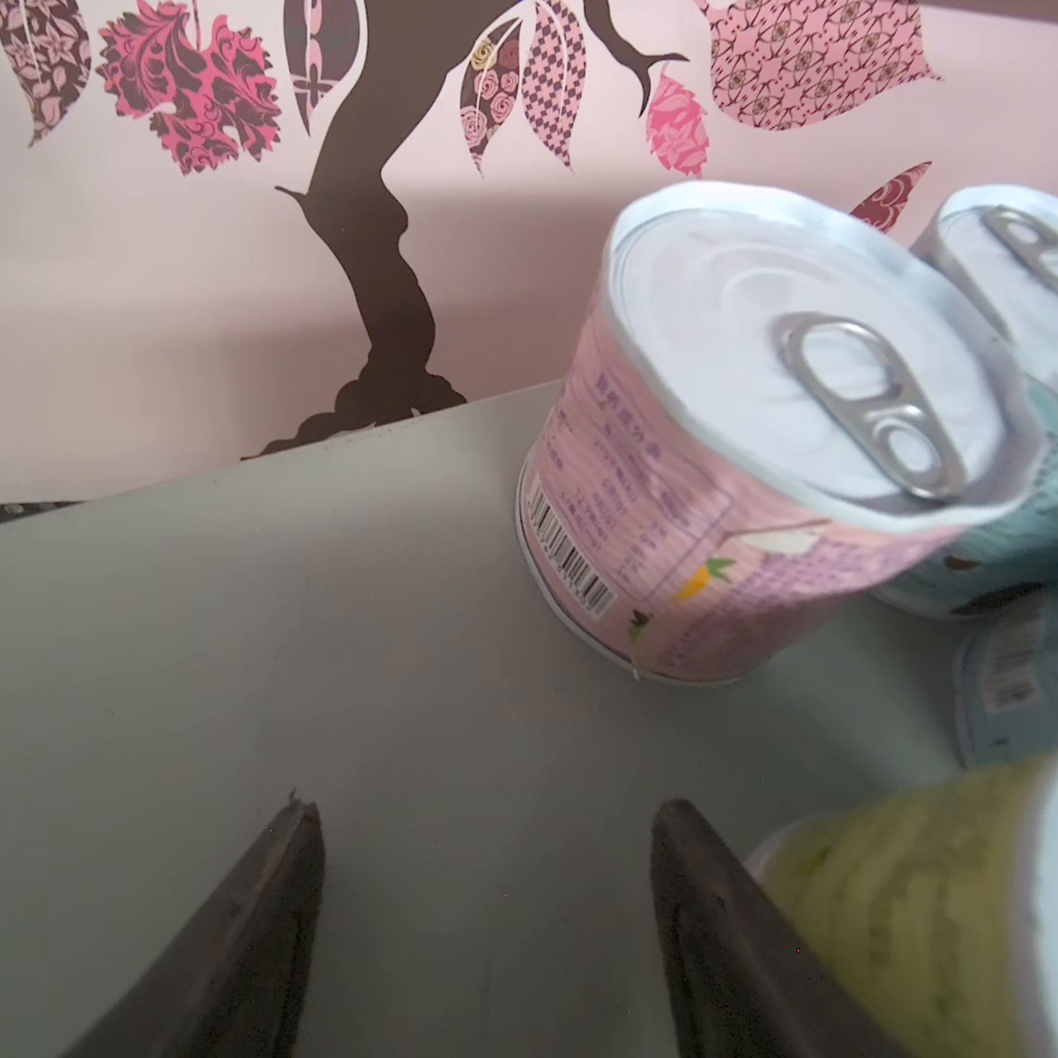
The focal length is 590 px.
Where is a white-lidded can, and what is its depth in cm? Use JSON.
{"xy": [791, 424], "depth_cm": 8.6}
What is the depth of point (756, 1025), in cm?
6.2
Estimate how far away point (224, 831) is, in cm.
10.0
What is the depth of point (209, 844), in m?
0.10
